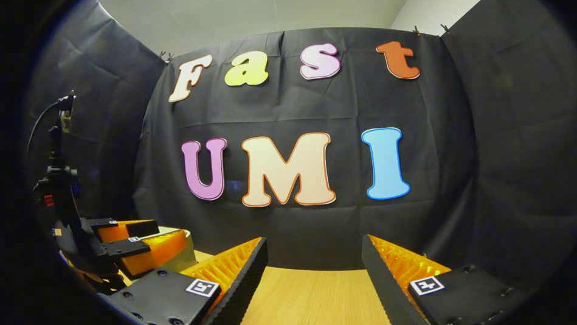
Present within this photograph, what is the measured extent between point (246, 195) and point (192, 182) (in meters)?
0.287

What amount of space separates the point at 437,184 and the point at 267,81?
2.979ft

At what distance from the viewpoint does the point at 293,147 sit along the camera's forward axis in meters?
0.756

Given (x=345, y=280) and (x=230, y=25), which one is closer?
(x=345, y=280)

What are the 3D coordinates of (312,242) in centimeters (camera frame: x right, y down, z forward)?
(8.5, 35.4, 69.3)

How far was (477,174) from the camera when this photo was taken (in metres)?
0.552

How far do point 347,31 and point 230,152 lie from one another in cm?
96.3

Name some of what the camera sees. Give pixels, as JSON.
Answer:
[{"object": "bin", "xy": [185, 252]}]

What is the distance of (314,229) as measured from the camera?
695 millimetres

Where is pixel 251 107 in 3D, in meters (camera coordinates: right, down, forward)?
(-0.171, -0.274, 0.824)

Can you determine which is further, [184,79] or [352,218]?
[184,79]

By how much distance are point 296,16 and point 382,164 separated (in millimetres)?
2254

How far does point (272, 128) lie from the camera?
786mm

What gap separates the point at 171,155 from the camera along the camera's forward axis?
879 mm

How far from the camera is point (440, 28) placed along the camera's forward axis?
0.771 metres

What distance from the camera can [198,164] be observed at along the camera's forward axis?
0.831 metres

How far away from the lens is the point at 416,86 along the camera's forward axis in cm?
67.3
